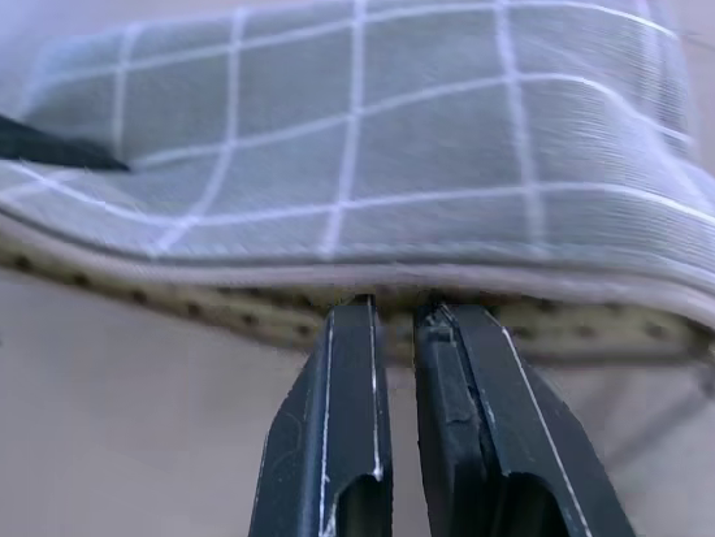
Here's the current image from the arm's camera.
Q: For this photo, is the surface at <395, 239> or the surface at <202, 152> closer to the camera?
A: Between the surface at <395, 239> and the surface at <202, 152>, the one that comes first in depth is the surface at <395, 239>.
Q: Please compute the straight-line distance between the surface at <472, 34> and the surface at <202, 152>. Give it in centimeters.
A: The direct distance between the surface at <472, 34> and the surface at <202, 152> works out to 7.3 centimeters.
Q: Depth to the surface at <336, 56>, please. Give it in centimeters.
A: From the viewpoint of this photo, the surface at <336, 56> is 13.0 centimeters away.
Q: the depth at the surface at <472, 34> in centimeters?
A: The surface at <472, 34> lies at roughly 11.8 centimeters from the camera.
